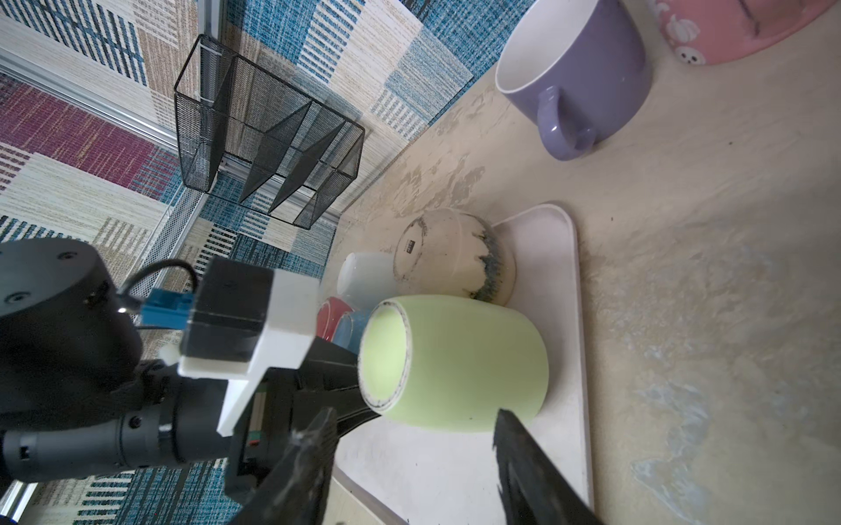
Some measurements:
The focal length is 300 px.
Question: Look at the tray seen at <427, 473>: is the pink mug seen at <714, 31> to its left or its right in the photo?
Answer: right

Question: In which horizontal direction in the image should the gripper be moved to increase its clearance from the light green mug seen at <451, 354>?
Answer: left

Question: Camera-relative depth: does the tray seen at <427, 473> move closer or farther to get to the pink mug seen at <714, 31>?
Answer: closer

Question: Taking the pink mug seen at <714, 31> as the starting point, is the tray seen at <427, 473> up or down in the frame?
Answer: down

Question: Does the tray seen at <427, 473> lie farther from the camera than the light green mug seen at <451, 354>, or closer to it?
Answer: farther

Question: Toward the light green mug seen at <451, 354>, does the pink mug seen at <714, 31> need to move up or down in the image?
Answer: down

